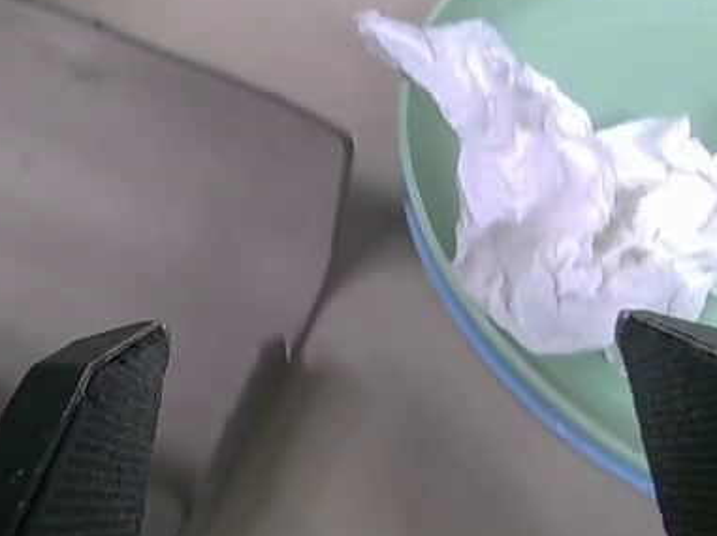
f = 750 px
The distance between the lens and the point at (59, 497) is six centimetres.
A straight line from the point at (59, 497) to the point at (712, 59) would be twenty-four centimetres long.
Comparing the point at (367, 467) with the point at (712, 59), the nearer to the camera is the point at (367, 467).
